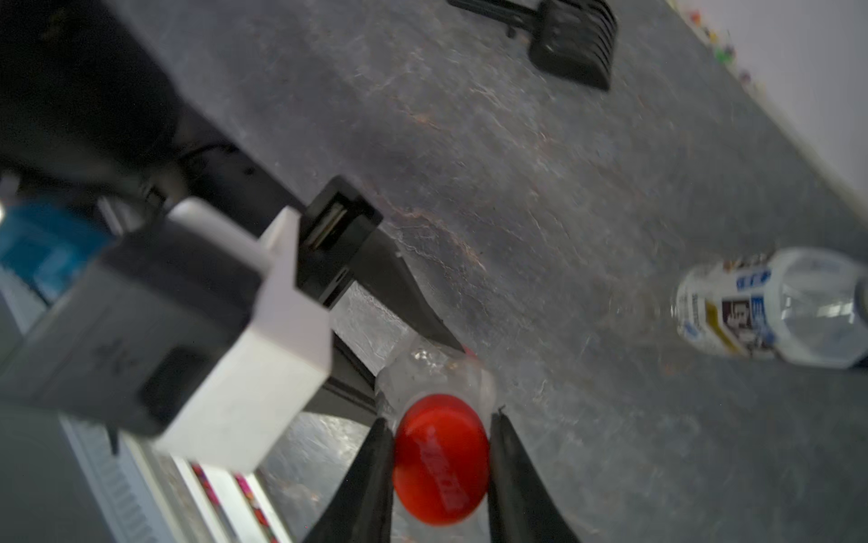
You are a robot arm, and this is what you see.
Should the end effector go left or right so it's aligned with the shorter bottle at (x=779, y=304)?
Right, judging by the image.
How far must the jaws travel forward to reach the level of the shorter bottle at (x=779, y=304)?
I'd say 0.081 meters.
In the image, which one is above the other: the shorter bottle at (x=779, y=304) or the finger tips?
In the image, the shorter bottle at (x=779, y=304) is above the finger tips.
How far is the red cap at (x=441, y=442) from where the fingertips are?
That's about 0.009 meters.
